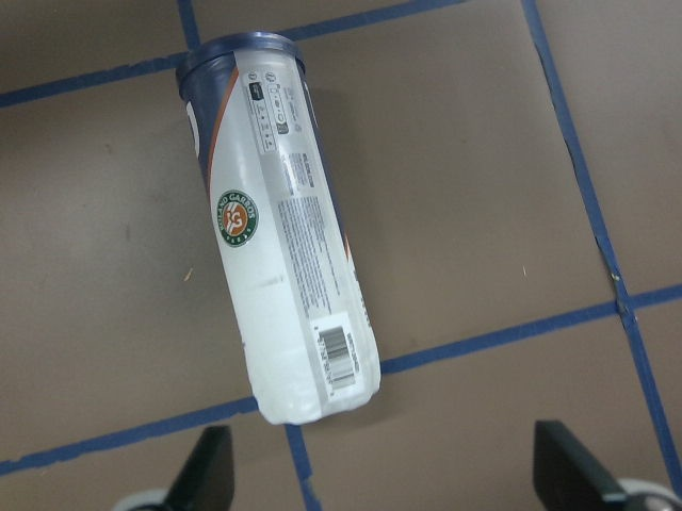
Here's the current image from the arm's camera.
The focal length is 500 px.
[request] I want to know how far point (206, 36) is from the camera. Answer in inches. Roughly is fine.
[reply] 14 inches
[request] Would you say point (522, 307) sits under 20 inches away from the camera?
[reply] yes
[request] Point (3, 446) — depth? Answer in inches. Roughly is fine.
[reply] 12 inches
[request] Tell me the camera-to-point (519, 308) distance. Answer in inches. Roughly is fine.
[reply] 13 inches
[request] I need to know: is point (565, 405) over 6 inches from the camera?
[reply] yes
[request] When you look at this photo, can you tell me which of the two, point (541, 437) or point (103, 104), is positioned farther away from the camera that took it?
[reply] point (103, 104)
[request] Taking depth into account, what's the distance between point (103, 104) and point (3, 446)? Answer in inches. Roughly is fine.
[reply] 9 inches
